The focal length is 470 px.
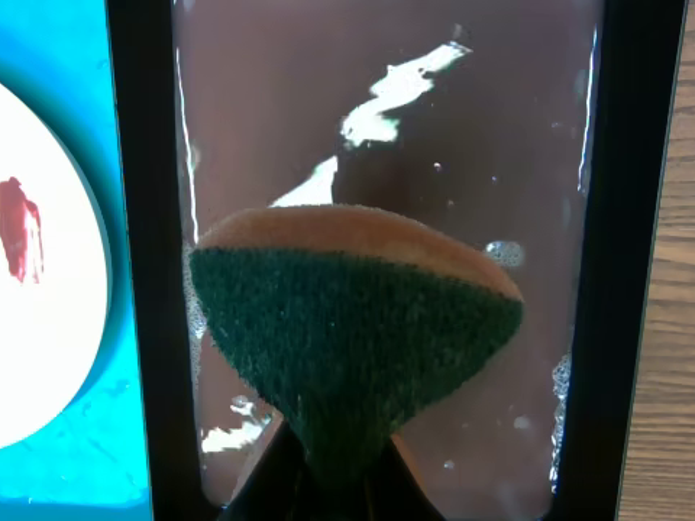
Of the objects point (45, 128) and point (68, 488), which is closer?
point (45, 128)

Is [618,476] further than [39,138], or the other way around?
[39,138]

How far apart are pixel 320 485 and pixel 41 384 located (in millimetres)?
213

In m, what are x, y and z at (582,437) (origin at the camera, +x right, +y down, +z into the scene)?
(0.103, 0.078, 0.209)

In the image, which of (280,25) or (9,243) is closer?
(280,25)

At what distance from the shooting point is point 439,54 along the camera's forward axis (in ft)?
0.622

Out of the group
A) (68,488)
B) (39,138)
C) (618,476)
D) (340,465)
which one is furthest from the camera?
(68,488)

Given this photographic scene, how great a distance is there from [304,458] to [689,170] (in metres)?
0.203

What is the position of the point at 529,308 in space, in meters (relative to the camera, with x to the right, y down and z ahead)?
(0.080, 0.021, 0.210)

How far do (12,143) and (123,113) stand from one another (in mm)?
75

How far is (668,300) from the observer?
0.208 metres

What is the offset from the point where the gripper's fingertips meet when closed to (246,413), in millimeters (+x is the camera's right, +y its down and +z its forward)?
(-45, 40, 131)

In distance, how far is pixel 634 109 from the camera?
173 mm

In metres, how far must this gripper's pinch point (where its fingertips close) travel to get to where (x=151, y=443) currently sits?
0.134

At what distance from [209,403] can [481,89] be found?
18.8 centimetres

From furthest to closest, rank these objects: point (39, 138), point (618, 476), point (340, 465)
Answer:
point (39, 138)
point (618, 476)
point (340, 465)

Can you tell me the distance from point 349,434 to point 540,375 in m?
0.173

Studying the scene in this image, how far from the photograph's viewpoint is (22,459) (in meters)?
0.239

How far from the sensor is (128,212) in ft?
0.566

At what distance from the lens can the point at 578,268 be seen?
20.4cm

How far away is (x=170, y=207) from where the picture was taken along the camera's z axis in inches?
7.79

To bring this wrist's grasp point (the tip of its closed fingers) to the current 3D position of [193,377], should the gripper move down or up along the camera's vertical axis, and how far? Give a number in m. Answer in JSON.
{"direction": "down", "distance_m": 0.021}

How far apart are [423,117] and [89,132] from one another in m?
0.146

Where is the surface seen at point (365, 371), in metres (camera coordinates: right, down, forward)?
(0.003, 0.016, 0.067)

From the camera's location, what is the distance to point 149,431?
0.635ft

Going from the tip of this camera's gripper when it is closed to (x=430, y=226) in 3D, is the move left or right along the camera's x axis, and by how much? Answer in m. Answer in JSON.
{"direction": "right", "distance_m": 0.039}

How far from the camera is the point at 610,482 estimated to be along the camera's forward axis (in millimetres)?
185
